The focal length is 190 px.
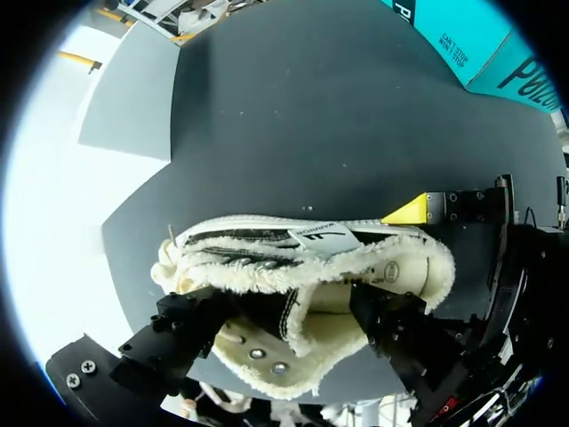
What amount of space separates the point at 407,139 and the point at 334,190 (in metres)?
0.087

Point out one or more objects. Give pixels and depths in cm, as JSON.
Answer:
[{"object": "fleecy collar", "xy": [356, 268], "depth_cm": 8.3}]

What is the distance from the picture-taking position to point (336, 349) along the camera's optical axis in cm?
9.1

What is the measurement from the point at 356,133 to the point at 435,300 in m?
0.151

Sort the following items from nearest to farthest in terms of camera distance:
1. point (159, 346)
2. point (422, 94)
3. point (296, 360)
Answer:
point (159, 346) < point (296, 360) < point (422, 94)

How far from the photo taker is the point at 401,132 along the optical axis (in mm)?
137

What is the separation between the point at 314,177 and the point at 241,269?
0.376ft

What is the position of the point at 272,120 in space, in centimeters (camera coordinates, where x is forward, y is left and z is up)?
(17.0, 1.8, 9.9)

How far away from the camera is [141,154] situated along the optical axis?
160 millimetres

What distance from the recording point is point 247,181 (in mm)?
180

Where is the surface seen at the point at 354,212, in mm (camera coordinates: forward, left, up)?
(154, -55, 6)

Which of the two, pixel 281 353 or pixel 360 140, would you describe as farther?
pixel 360 140

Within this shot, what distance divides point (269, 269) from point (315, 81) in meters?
0.186

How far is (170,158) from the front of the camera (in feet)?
0.680

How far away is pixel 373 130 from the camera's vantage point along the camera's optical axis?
0.474 ft

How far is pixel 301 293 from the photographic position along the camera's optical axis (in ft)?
0.292

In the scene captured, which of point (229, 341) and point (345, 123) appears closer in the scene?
point (229, 341)

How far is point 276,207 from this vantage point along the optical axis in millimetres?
173
